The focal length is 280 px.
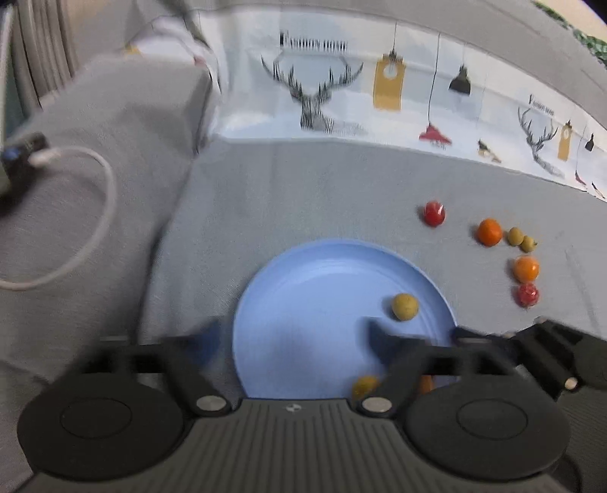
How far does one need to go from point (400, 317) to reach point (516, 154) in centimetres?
59.8

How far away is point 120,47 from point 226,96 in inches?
9.82

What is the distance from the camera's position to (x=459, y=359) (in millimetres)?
77

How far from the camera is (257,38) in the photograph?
39.5cm

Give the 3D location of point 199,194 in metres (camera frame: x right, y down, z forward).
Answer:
(-0.120, -0.072, 0.331)

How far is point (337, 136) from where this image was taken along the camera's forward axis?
0.458 metres

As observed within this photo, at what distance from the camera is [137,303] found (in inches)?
7.88

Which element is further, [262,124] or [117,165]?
[262,124]

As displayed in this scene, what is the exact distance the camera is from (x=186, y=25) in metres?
0.355

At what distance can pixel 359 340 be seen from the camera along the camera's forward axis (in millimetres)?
236

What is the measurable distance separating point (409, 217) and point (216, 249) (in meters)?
0.244

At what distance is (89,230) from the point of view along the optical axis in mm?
145

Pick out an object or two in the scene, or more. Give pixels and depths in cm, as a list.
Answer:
- light blue plate (311,303): 25.3 cm

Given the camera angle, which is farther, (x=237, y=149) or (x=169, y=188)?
(x=237, y=149)

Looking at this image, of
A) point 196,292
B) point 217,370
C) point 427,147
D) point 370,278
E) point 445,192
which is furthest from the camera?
point 427,147

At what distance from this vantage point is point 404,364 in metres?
0.078

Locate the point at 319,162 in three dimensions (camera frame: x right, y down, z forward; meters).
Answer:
(0.034, -0.133, 0.404)

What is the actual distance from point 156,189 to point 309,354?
20.0cm
